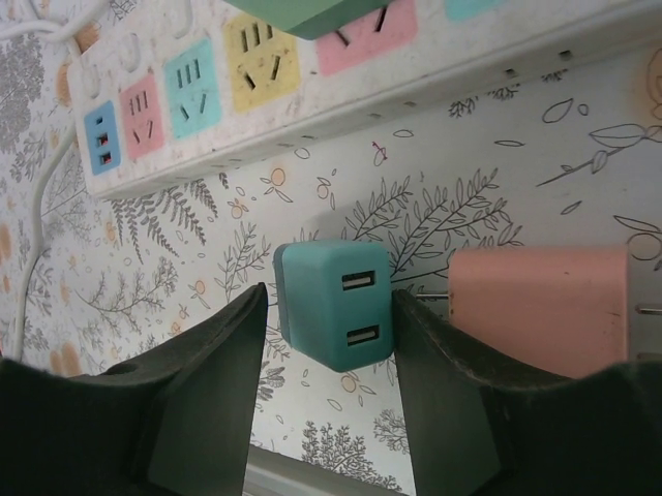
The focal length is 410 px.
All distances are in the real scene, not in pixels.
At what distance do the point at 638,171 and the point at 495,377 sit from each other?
0.077 meters

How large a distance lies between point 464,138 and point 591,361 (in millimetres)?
75

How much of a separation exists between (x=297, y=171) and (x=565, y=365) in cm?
12.4

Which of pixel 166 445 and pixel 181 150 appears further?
pixel 181 150

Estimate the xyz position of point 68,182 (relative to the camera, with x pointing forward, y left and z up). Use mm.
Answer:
(325, 213, 52)

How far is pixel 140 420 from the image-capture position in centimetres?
5.4

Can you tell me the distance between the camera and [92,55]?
0.698ft

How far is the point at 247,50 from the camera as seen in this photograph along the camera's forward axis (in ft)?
0.476

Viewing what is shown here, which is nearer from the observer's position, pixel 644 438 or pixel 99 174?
pixel 644 438

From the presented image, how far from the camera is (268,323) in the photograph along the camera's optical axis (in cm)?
20.1

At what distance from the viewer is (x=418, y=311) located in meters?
0.117

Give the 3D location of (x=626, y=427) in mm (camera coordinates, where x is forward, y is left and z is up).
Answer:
(35, -26, -16)

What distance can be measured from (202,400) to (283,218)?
11.7cm

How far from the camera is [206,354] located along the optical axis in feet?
0.279

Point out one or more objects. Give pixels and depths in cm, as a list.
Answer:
- speckled white plastic power strip (341, 94): 12.4 cm
- table (465, 207): 13.6 cm
- teal plug (341, 300): 12.5 cm

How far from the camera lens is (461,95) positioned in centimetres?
12.5

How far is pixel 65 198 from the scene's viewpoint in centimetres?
33.2

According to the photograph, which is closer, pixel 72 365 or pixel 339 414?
pixel 339 414
